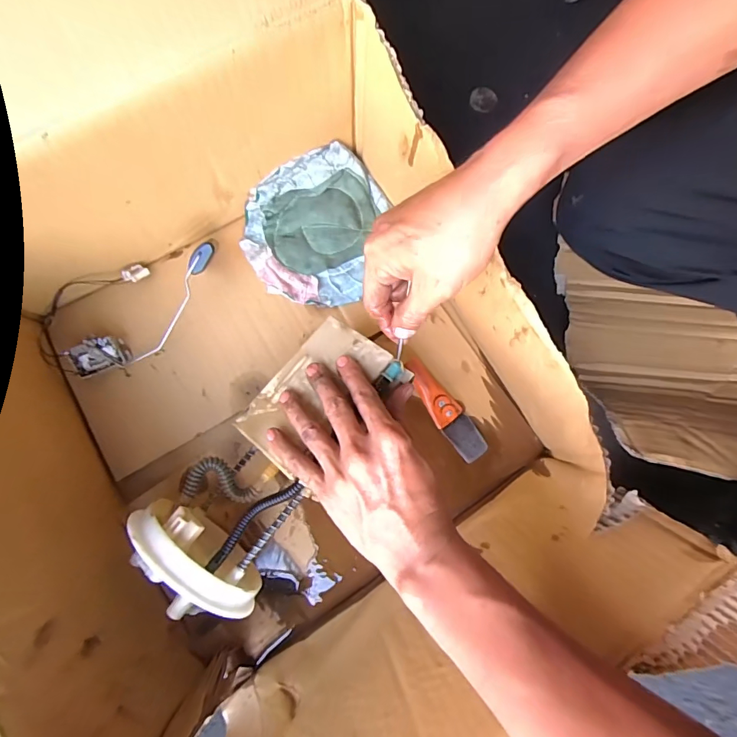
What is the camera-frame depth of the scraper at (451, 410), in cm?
45.7
